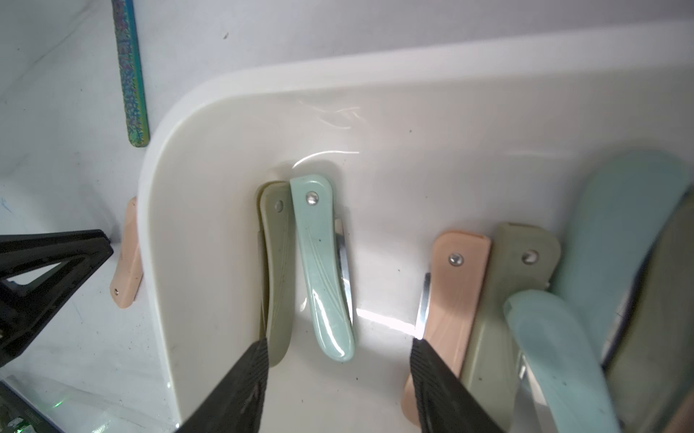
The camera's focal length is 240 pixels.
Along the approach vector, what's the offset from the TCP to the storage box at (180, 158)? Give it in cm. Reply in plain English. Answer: Only counting the approach direction, the storage box at (180, 158) is forward of the fingertip plane by 1.8 centimeters.
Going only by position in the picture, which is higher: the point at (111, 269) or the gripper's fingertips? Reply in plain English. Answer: In the picture, the point at (111, 269) appears higher than the gripper's fingertips.
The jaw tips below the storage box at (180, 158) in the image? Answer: Yes.
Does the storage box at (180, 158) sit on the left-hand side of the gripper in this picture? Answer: Yes
